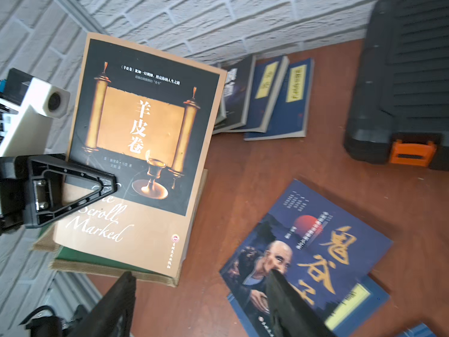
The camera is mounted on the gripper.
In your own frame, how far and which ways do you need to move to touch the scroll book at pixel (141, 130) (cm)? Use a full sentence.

From the current fingertip position, the scroll book at pixel (141, 130) is reached by moving 7.3 cm left, 2.3 cm up and 15.5 cm forward.

